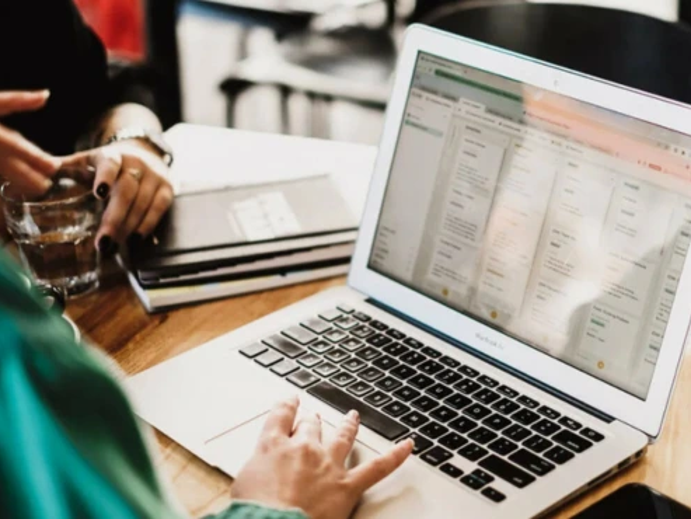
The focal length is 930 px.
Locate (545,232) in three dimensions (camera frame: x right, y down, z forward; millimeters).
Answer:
(188, -26, 867)

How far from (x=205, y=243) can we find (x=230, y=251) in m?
0.03

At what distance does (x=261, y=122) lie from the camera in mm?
3137

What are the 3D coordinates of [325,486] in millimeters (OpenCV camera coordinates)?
(-15, 175, 719)

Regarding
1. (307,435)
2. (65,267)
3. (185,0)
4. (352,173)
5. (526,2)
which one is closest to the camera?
(307,435)

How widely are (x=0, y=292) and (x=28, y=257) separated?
2.37 ft

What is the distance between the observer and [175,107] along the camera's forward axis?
3181 millimetres

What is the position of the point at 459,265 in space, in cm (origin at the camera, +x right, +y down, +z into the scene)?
(11, 1, 93)

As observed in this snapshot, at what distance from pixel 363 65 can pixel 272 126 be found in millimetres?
863

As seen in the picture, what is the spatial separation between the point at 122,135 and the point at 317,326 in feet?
1.51

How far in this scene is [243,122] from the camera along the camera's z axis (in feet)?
10.4

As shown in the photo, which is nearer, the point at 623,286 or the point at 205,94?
the point at 623,286

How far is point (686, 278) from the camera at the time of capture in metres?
0.78

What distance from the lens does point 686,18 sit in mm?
2067

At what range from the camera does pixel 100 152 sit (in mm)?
1143

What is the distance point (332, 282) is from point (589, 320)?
339 mm

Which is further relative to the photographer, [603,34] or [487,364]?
[603,34]

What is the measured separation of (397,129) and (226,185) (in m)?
0.31

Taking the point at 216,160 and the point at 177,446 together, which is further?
the point at 216,160

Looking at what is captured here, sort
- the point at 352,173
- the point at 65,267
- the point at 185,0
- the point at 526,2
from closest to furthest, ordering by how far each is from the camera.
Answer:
1. the point at 65,267
2. the point at 352,173
3. the point at 526,2
4. the point at 185,0

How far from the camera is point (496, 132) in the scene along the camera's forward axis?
896 mm

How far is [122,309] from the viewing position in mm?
1027

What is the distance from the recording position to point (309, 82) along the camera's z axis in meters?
2.29
